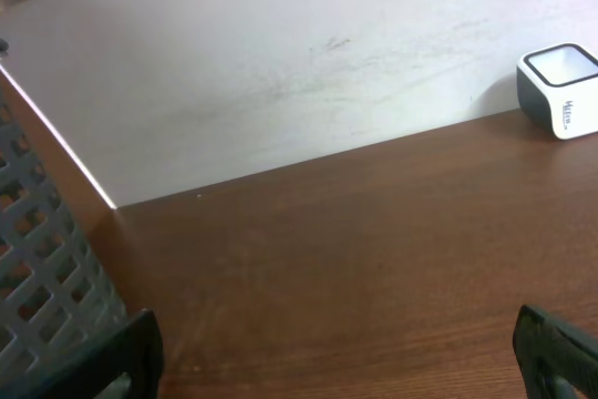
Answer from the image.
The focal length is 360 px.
the grey perforated basket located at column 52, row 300 sideways correction (cm; positive means left): 22
forward gap from the jaw tips along the gripper's axis to the grey perforated basket (cm): 14
